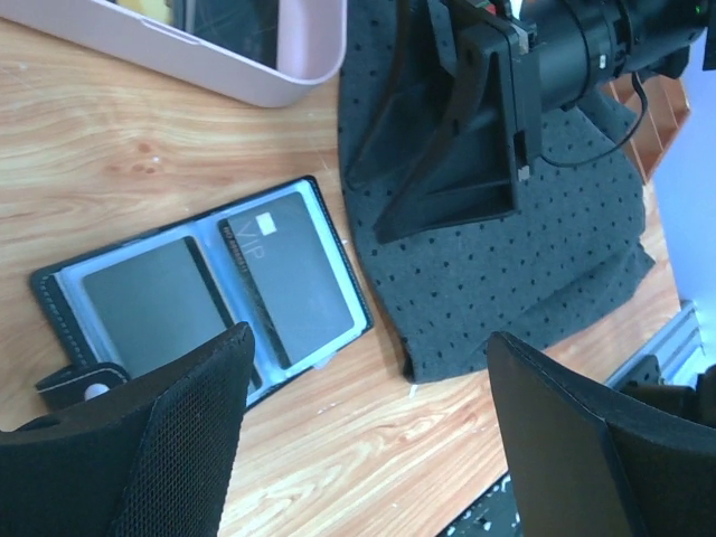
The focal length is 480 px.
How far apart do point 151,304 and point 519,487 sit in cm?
17.5

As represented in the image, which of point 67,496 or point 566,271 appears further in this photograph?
point 566,271

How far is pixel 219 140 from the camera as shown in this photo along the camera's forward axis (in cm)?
26.7

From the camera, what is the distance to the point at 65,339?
205 millimetres

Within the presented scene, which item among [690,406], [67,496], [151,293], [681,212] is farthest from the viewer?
[681,212]

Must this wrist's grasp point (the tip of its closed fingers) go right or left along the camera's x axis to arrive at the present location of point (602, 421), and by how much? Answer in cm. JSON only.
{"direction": "right", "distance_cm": 3.5}

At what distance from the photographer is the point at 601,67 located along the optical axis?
9.50 inches

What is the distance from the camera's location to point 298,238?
10.68 inches

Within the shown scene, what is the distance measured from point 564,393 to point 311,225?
8.01 inches

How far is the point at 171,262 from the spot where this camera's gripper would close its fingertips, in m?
0.12

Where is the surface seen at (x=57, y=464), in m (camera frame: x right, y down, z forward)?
(-0.036, 0.024, 0.058)

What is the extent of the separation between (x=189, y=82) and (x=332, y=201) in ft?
0.35

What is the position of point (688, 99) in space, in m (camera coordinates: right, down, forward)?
(0.480, -0.246, 0.682)

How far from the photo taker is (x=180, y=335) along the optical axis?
22.9cm

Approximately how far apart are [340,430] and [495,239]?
0.18 metres

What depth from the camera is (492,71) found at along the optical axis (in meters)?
0.21

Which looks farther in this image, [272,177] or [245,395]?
[272,177]

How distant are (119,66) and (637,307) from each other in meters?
0.60

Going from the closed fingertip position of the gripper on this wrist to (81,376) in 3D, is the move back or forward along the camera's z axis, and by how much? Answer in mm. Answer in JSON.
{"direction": "forward", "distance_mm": 36}

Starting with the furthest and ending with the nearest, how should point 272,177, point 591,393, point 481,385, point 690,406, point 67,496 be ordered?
point 690,406 > point 481,385 > point 272,177 > point 591,393 > point 67,496

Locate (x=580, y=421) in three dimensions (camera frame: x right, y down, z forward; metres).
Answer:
(0.038, 0.026, 0.081)

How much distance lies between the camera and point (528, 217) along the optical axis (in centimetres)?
37.7

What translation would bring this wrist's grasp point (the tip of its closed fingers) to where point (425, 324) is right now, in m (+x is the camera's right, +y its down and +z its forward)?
(0.043, 0.019, 0.187)

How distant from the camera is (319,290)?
276 millimetres

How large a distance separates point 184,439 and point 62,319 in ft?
0.46

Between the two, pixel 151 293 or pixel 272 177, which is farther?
pixel 272 177

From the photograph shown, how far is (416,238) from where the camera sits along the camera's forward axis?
336 mm
